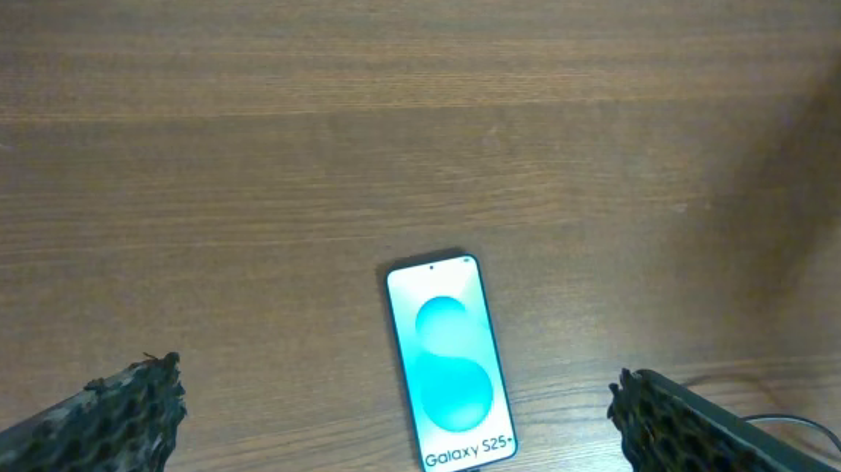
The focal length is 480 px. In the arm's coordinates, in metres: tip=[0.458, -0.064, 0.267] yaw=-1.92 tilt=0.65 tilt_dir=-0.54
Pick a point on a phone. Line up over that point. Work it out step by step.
Phone: at (451, 366)
Spot straight below the gripper: (354, 331)
Offset right in the image ~ 0.075 m
Offset up in the image ~ -0.025 m
Image right, in the arm's axes = (cos(yaw), sin(yaw)) = (cos(-1.92), sin(-1.92)) = (-0.342, -0.940)
Image up, in the arm's axes = (-sin(yaw), cos(yaw)) = (0.940, -0.342)
Move = offset right * image right + offset up * image up = 0.075 * (-0.342, -0.940) + (-0.025) * (0.940, -0.342) = (-0.049, -0.062) m
Target = tip + move = (0.458, -0.064) + (-0.049, -0.062) = (0.409, -0.126) m
Distance to move = sqrt((-0.049)**2 + (-0.062)**2) = 0.079 m
Lined up before moving (within 0.02 m)? 0.079 >= 0.02, so no
